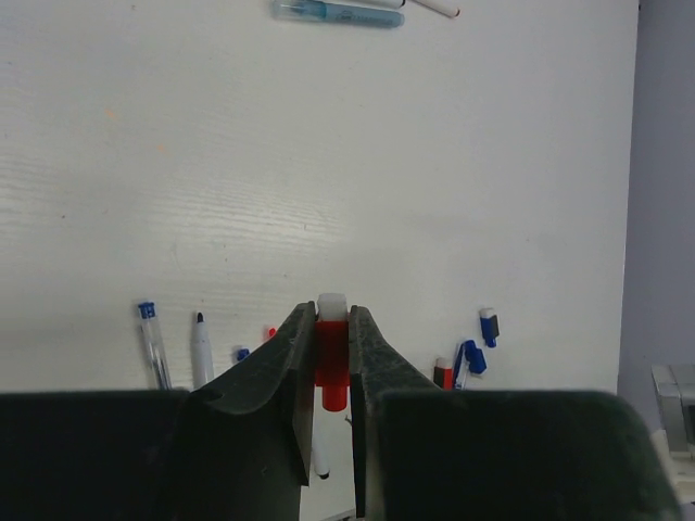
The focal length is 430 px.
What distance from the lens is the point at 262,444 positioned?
57mm

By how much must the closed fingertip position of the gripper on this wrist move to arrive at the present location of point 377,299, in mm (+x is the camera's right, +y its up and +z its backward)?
(27, -10, -191)

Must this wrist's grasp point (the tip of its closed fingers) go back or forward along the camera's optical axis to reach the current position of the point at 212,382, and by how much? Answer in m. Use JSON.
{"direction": "back", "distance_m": 0.069}

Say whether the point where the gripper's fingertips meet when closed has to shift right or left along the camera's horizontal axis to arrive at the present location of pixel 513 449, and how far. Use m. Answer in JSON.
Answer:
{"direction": "right", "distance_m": 0.018}

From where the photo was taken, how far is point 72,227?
0.212 m

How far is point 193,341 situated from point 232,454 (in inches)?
8.43

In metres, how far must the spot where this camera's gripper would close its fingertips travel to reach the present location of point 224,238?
0.136

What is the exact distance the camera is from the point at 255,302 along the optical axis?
0.275 metres

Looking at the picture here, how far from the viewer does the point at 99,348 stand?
22.1 centimetres

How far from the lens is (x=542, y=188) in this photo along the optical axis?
494 mm

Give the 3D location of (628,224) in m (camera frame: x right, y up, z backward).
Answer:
(0.469, 0.072, -0.711)

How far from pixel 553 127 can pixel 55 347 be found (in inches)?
20.96

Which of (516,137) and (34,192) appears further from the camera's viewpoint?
(516,137)

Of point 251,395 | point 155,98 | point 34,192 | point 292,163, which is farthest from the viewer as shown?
point 292,163

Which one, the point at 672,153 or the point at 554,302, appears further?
the point at 672,153

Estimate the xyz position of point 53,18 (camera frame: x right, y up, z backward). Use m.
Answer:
(-0.144, 0.120, -0.205)

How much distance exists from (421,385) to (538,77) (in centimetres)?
51.0

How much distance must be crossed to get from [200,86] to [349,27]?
0.131m

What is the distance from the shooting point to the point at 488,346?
0.434 m

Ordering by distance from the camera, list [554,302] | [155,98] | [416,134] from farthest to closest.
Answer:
[554,302], [416,134], [155,98]

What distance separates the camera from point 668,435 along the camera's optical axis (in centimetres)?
21.6

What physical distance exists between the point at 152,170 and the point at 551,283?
0.456 m

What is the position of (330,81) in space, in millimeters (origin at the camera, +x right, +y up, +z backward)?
(-14, 134, -306)

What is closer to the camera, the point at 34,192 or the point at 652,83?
the point at 34,192

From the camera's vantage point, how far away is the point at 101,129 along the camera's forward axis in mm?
218

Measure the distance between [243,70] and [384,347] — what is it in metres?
0.230

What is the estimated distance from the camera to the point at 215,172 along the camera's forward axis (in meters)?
0.256
